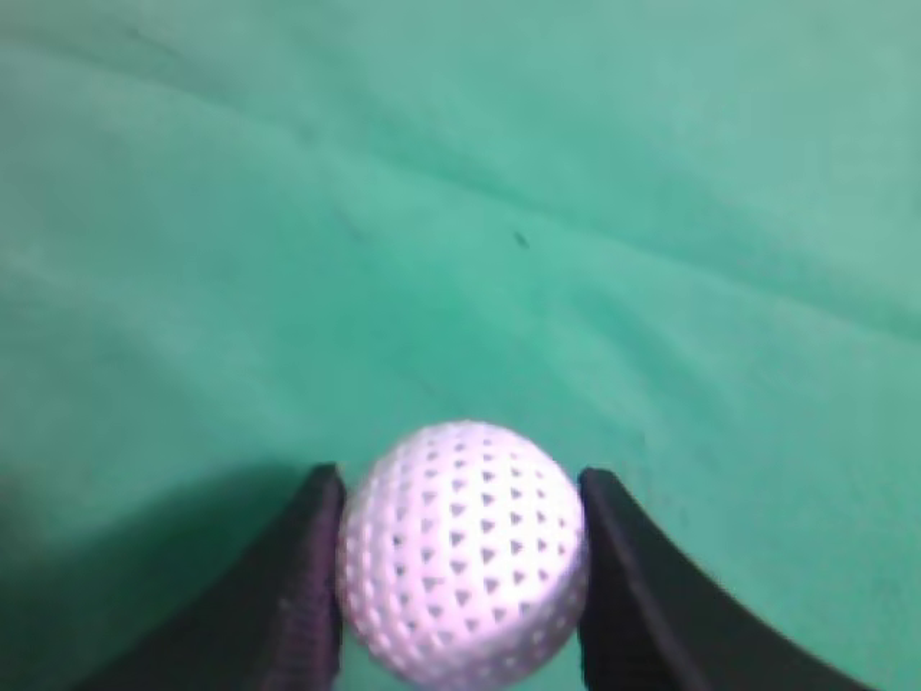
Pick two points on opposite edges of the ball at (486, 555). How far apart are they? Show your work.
Actual size ≈ 3.5 cm
Endpoints: (340, 555), (586, 555)
Size in the image = 586 − 340 = 246 px
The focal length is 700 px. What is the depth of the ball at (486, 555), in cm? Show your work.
Depth = focal length × actual size ÷ size in the image = 700 × 3.5 ÷ 246 = 10.0 cm
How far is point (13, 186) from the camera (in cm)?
17.7
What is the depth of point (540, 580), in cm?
9.4
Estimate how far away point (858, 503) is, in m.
0.199
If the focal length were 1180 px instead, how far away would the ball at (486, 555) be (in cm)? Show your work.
Depth = focal length × actual size ÷ size in the image = 1180 × 3.5 ÷ 246 = 16.8 cm
